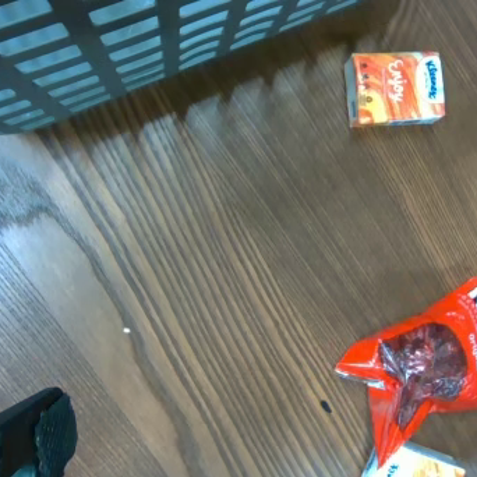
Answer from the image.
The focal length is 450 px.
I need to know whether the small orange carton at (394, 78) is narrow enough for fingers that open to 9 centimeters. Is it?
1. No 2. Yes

2

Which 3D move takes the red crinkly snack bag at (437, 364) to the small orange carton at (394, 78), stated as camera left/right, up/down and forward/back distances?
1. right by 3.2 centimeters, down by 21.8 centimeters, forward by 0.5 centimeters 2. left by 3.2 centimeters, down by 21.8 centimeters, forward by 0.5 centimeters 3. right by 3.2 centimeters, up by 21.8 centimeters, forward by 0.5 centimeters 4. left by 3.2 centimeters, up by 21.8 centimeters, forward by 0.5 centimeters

4

